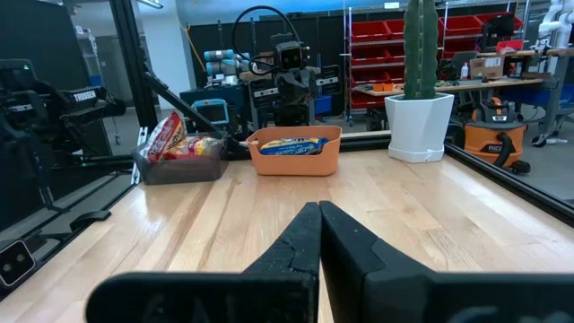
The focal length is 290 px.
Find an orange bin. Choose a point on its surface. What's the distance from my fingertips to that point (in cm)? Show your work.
Where the fingertips would meet: pixel (316, 212), depth ≈ 10.9 cm
Orange bin: pixel (314, 165), depth ≈ 59.5 cm
Forward = object depth − fingertip depth = 59.5 − 10.9 = 48.6 cm
Right of the fingertips ≈ 4.3 cm
Down from the fingertips ≈ -1.3 cm
Straight-line distance = √(forward² + right² + down²) = √(48.6² + 4.3² + (-1.3)²) = 48.8 cm
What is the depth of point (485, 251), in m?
0.344
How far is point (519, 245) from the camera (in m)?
0.349
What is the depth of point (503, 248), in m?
0.348
